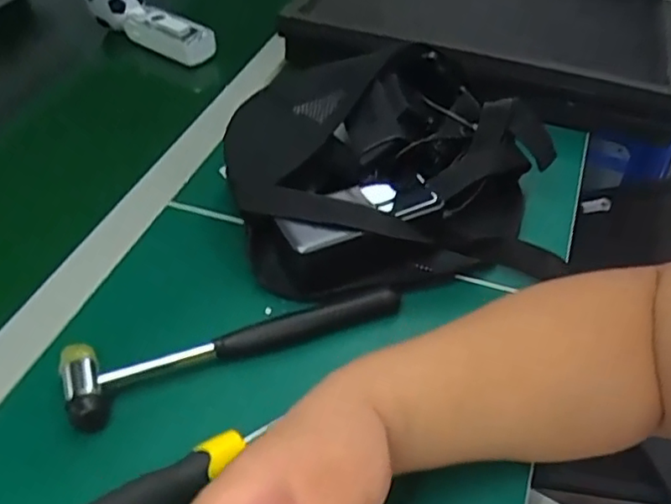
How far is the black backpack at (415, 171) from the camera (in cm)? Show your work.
Opposite edges: (225, 158), (555, 158)
Physical size ≈ 27.9 cm
Size in the image = 555 - 225 = 330 px
Focal length ≈ 610 px
Distance = focal length * physical size / size in the image = 610 * 27.9 / 330 = 51.6 cm
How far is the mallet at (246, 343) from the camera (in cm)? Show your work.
Opposite edges: (58, 368), (399, 308)
Physical size ≈ 25.2 cm
Size in the image = sqrt((399 - 58)^2 + (368 - 308)^2) = 346 px
Distance = focal length * physical size / size in the image = 610 * 25.2 / 346 = 44.4 cm
